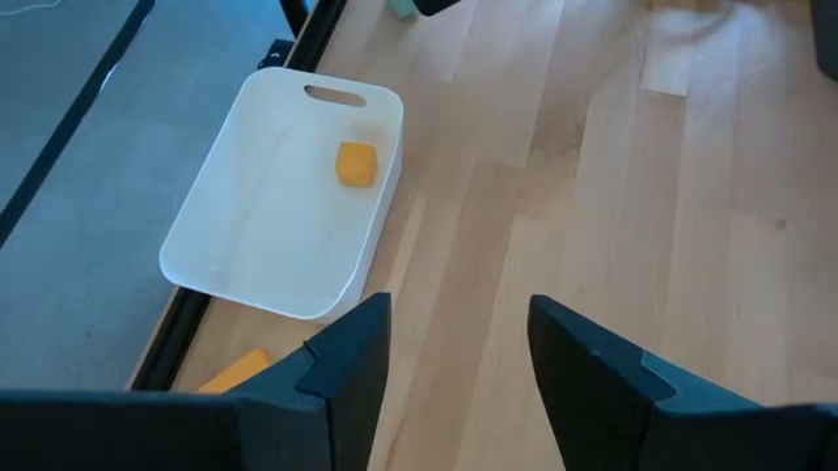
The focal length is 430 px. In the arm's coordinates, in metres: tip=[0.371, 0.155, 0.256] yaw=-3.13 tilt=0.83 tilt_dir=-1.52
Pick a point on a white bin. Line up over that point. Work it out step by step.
White bin: pixel (282, 196)
Where the gripper would land: (454, 413)
Offset right in the picture ≈ -0.161 m
Offset up in the picture ≈ 0.196 m
Picture right, in the arm's axes = (cos(yaw), sin(yaw)) = (cos(-3.13), sin(-3.13)) = (-1.000, -0.012)
Picture up, in the arm's axes = (-sin(yaw), cos(yaw)) = (0.012, -1.000)
Move = offset right × picture right + offset up × picture up = -0.161 × (-1.000, -0.012) + 0.196 × (0.012, -1.000) = (0.163, -0.194) m
Target = tip + move = (0.371, 0.155) + (0.163, -0.194) = (0.534, -0.039) m
Distance to move = √(0.163² + (-0.194)²) = 0.253 m
Lined up to begin with (within 0.02 m)? 0.253 ≥ 0.02, so no
